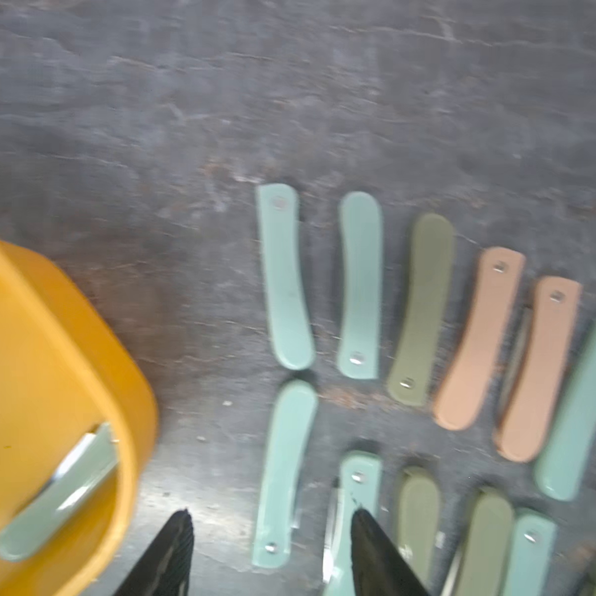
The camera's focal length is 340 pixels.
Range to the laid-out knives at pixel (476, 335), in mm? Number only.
189
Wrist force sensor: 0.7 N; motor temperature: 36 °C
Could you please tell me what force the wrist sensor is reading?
The wrist force sensor is reading 0.7 N.
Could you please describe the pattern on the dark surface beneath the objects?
It has a mottled, stone-like look with pale streaks and rusty brown patches.
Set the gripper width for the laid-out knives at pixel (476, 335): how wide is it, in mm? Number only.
22
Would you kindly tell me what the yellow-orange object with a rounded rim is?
It is an open bin or tub.
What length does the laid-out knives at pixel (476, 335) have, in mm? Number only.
101
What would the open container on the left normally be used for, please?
It is normally used for holding or storing things.
